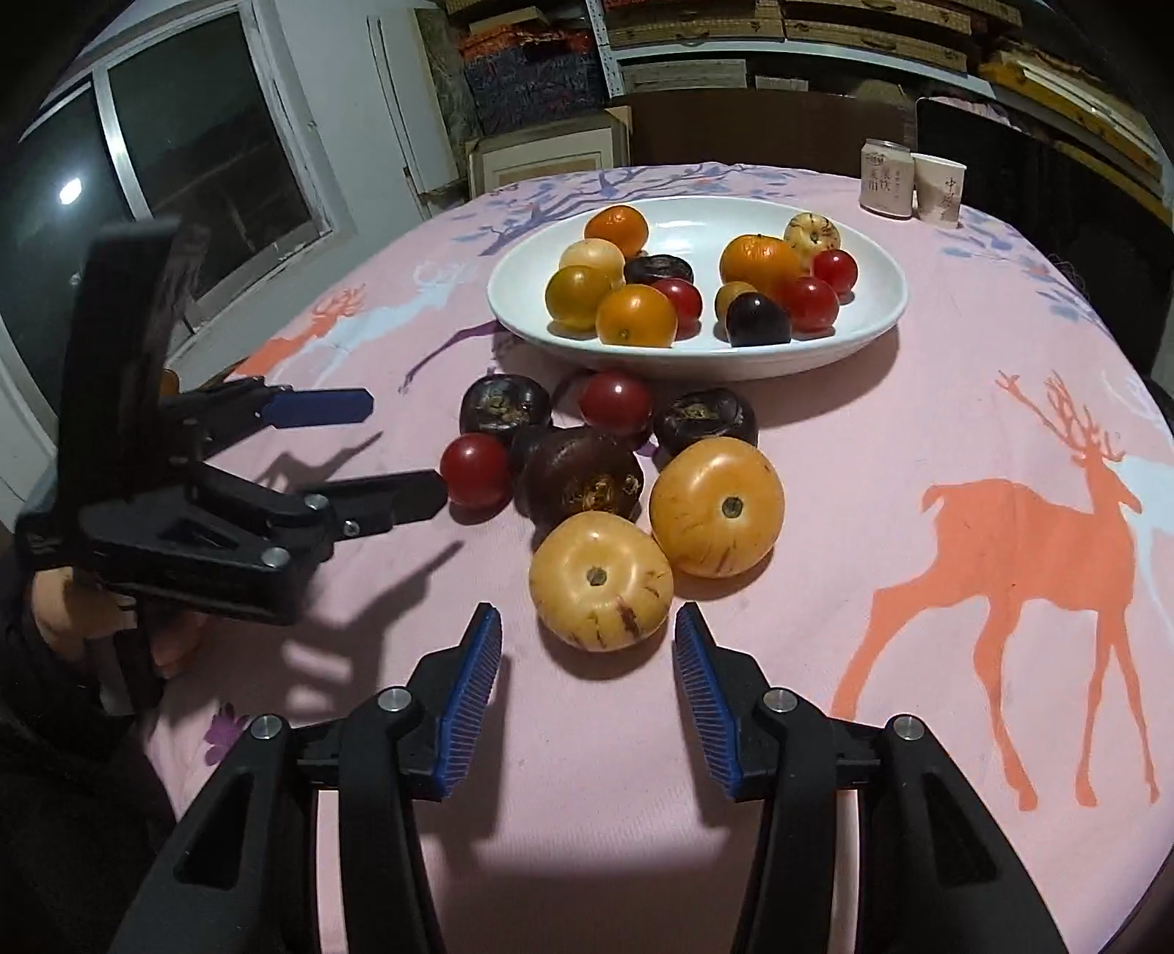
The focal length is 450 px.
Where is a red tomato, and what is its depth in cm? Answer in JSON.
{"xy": [475, 465], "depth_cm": 16.7}
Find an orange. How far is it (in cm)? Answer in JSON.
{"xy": [617, 223], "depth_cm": 27.3}
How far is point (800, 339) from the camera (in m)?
0.21
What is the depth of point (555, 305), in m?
0.23
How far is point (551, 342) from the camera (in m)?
0.19
